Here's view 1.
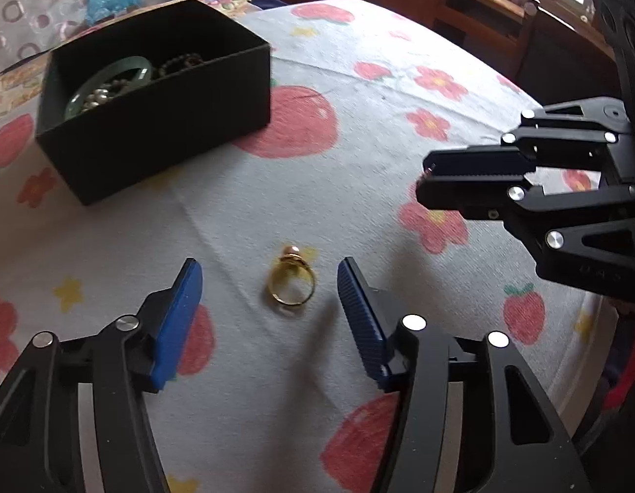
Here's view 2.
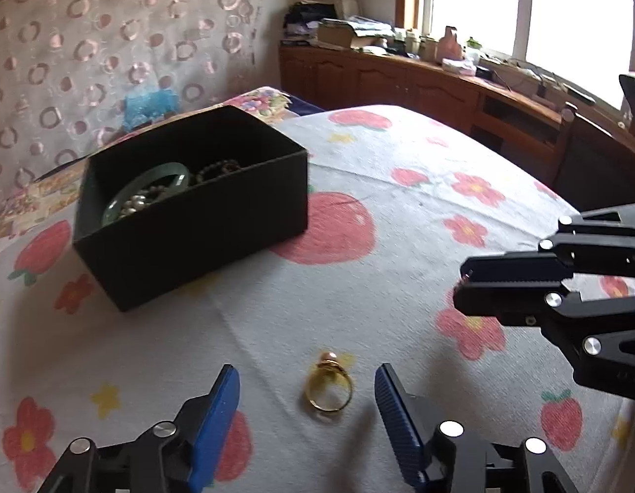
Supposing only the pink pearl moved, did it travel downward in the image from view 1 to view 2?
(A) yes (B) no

A

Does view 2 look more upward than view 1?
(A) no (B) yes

B

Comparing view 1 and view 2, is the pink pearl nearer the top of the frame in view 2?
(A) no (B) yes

A

